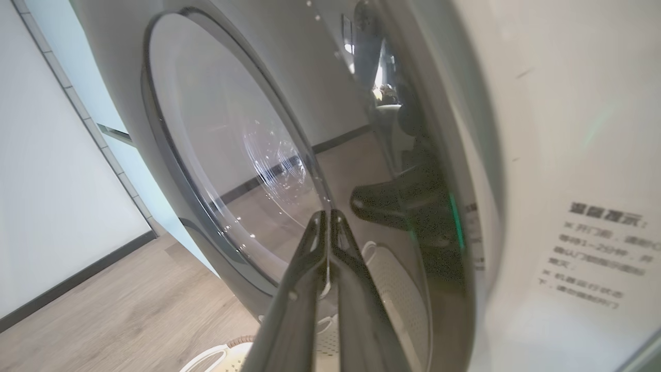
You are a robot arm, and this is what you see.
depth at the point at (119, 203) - 0.995 m
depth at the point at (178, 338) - 0.661 m
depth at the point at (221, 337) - 0.646 m
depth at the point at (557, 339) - 0.122 m
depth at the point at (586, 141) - 0.078 m
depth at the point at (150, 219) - 1.104 m
